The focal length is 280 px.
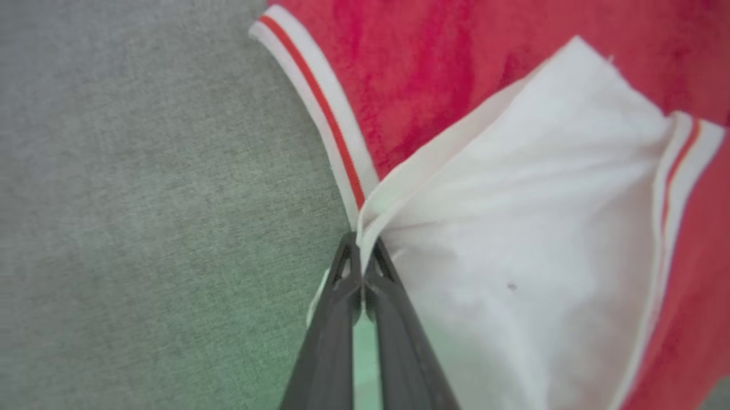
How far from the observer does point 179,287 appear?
0.12 m

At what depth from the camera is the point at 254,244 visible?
0.12 metres

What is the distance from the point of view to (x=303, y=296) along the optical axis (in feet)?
0.39

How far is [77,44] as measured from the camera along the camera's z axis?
13.2cm

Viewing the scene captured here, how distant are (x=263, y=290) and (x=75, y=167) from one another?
0.11 m

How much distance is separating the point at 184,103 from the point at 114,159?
43 millimetres

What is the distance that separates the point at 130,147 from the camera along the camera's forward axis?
0.13m

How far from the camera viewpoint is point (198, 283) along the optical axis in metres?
0.12

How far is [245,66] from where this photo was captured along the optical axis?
130mm

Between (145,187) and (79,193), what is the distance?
34mm

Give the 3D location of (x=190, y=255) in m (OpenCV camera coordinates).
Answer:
(-0.077, 0.026, 0.124)

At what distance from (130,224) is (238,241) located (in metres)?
0.06

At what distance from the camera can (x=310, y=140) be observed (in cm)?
12.3

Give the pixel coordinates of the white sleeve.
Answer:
(513, 228)

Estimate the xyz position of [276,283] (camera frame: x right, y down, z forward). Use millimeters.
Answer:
(-37, 37, 120)
